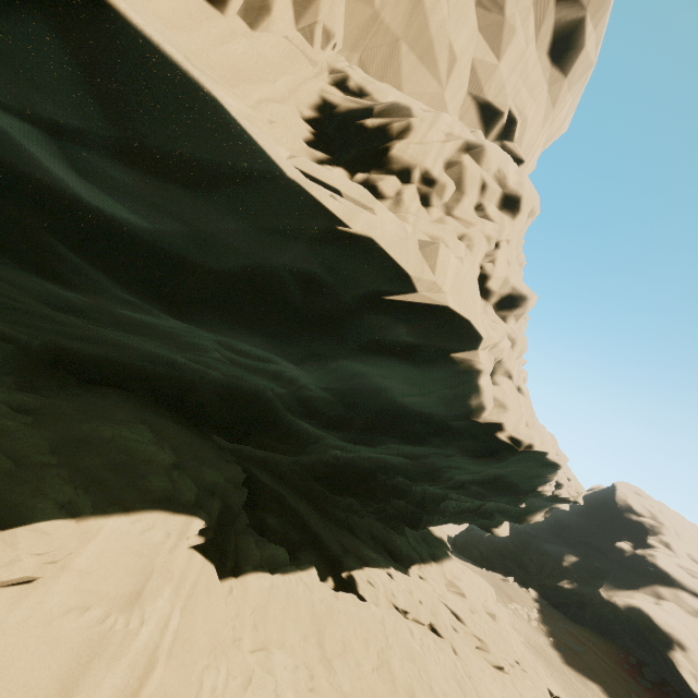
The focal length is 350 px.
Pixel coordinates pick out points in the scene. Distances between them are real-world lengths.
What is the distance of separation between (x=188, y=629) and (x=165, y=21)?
10.0 meters

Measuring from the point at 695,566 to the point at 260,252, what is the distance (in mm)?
62577

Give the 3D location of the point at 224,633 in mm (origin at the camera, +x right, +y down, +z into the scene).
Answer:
(-2575, 5857, 7195)

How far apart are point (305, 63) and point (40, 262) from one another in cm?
773

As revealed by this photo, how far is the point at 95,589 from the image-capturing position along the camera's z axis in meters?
4.95

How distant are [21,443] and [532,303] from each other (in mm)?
11480

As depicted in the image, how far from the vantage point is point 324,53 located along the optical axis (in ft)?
30.0

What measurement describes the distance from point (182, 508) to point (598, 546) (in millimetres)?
59229

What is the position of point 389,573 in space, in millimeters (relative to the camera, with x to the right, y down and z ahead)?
(1839, 10079, 15695)

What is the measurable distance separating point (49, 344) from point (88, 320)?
19.5ft

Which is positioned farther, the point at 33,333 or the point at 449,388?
the point at 33,333

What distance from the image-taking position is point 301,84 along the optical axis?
787cm

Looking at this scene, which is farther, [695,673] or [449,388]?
[695,673]

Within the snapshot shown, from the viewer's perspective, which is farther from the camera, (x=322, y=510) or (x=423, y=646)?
(x=322, y=510)

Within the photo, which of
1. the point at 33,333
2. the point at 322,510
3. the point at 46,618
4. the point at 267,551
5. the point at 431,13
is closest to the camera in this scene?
the point at 46,618

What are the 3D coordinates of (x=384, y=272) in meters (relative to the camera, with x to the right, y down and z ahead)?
(0.36, -0.79, 3.56)

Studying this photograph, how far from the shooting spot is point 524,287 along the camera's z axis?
852 cm

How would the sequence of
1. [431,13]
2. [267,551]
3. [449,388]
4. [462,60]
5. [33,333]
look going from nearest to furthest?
[449,388] < [33,333] < [267,551] < [431,13] < [462,60]

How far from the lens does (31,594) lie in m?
4.54

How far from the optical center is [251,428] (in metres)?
11.4

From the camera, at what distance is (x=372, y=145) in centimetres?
746

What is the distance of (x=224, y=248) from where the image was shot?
359 centimetres

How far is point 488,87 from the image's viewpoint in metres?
16.3
